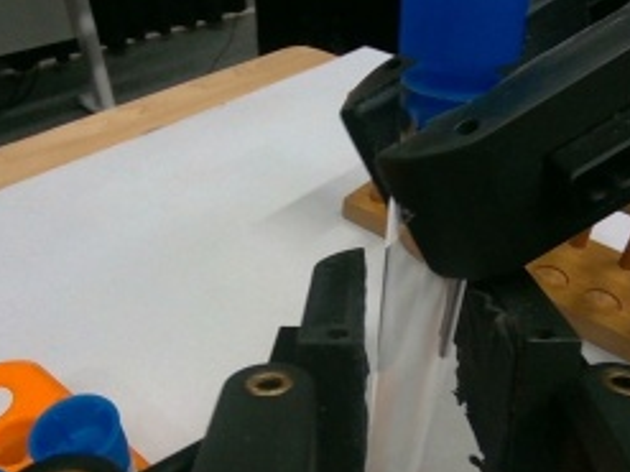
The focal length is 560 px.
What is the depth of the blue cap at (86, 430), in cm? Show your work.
True size: about 1.7 cm
Endpoints: (33, 423), (124, 436)
Apparent size = sqrt((124 - 33)^2 + (436 - 423)^2) = 92 px
Distance = focal length * true size / apparent size = 560 * 1.7 / 92 = 10.3 cm
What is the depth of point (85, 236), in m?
0.335
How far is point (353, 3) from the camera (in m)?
1.193
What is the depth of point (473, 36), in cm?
7.1
